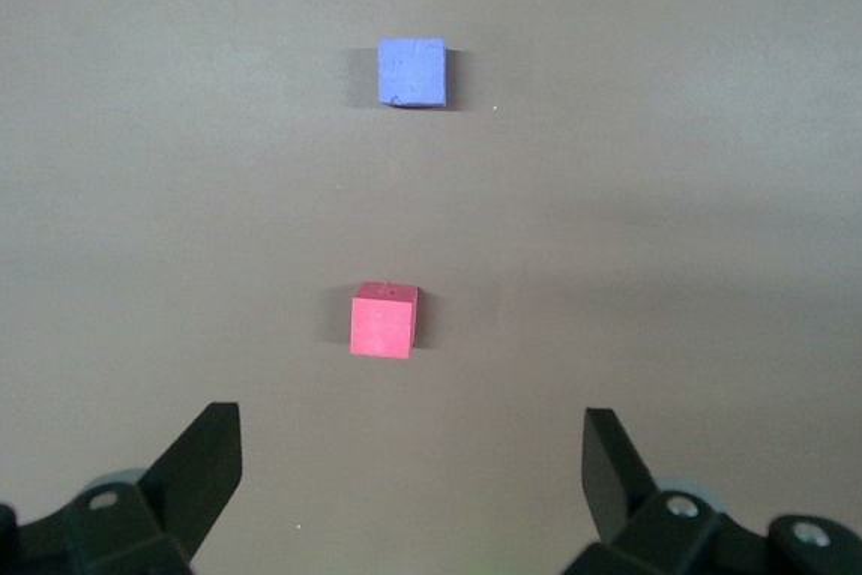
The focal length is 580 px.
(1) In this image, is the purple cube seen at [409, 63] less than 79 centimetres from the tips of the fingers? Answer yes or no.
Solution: yes
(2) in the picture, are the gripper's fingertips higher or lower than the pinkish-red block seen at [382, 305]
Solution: lower
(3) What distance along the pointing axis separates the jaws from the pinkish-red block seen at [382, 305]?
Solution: about 40.8 centimetres
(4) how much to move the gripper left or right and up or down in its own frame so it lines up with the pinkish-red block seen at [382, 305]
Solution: 5.7 centimetres to the left / 5.7 centimetres down
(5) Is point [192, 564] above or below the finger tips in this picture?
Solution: below
